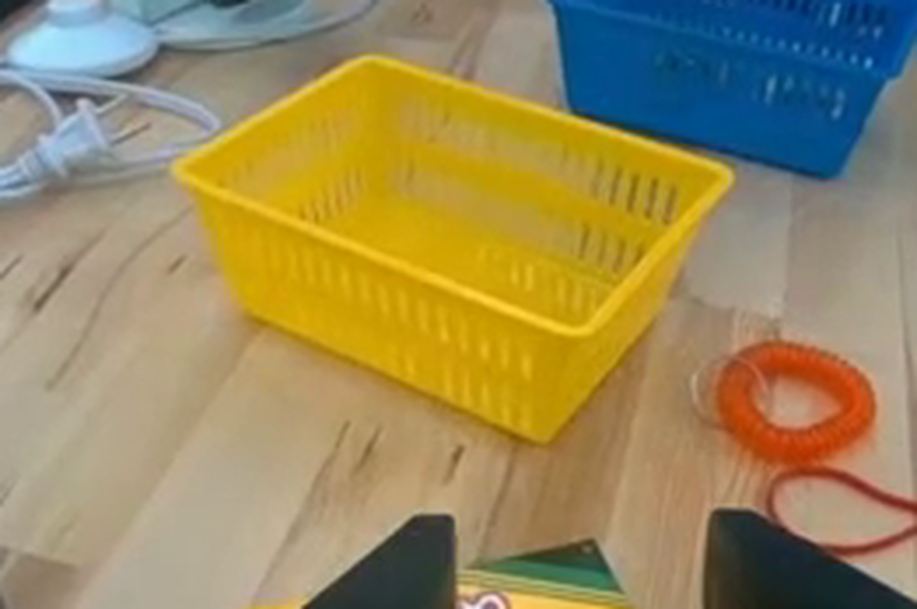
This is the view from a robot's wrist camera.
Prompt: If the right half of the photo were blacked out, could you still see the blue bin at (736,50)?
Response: no

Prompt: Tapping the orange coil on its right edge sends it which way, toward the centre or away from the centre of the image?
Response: toward the centre

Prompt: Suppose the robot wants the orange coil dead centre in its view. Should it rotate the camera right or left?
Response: right

